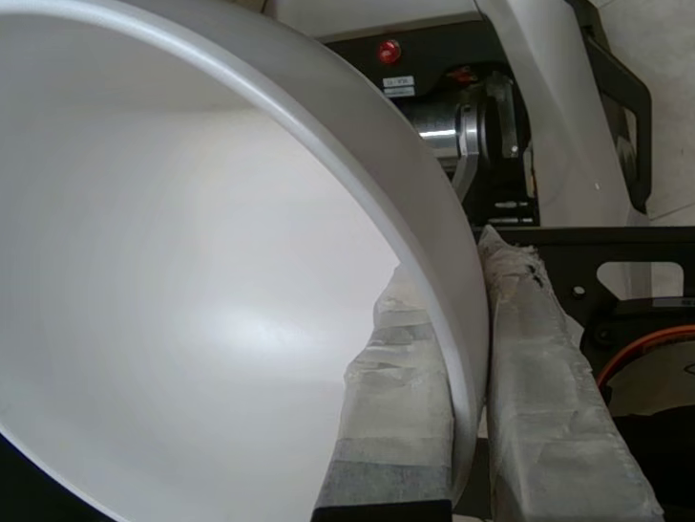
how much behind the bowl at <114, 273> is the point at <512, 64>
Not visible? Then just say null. 52.4 centimeters.
